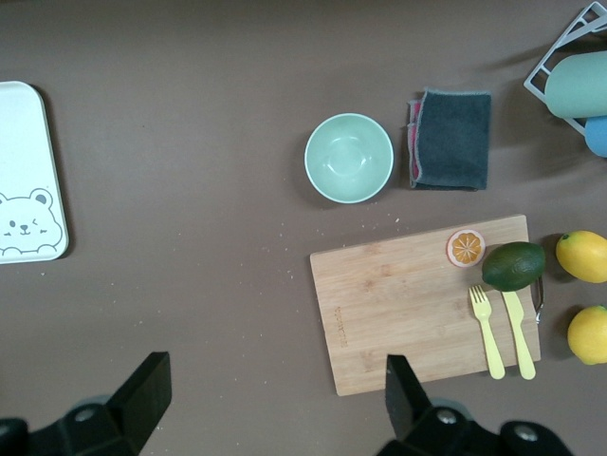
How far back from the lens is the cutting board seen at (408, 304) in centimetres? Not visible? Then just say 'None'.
56.3

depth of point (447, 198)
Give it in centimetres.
55.2

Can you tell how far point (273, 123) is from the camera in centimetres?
54.2

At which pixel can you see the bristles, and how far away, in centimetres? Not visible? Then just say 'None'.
None

